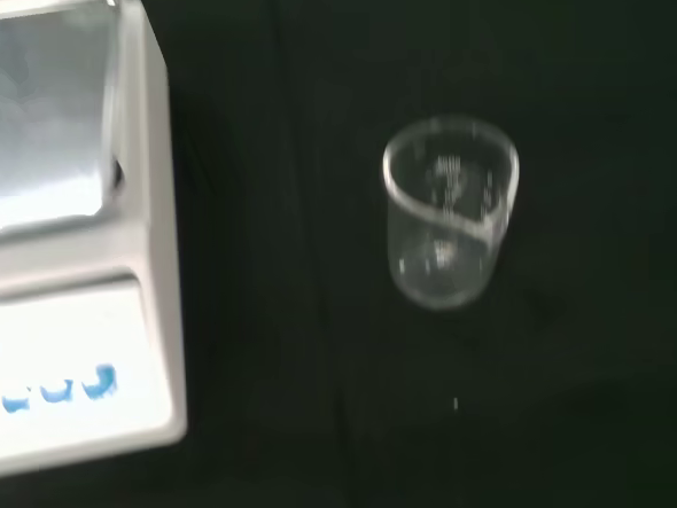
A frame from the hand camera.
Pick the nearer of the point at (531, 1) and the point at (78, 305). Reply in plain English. That's the point at (78, 305).
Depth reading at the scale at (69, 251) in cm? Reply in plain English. It's about 28.6 cm away.
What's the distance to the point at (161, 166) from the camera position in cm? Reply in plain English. The depth is 33.5 cm.
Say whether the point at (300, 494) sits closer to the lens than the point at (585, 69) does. Yes
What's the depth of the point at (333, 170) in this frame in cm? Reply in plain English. 37.6 cm from the camera.
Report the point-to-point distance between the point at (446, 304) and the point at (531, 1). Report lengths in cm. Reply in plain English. Close to 23.3 cm.
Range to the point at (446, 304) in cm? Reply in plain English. About 32.4 cm from the camera.
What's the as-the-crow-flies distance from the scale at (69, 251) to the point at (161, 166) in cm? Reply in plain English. roughly 6.9 cm
